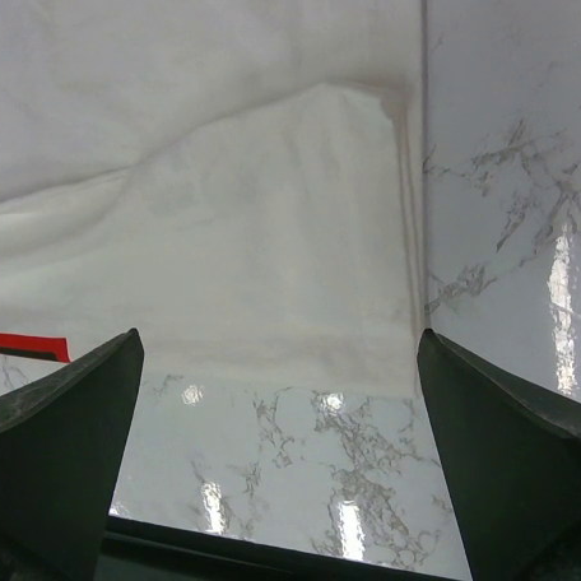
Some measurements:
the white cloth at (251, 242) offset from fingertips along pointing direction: 0.10 metres.
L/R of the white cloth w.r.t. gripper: Left.
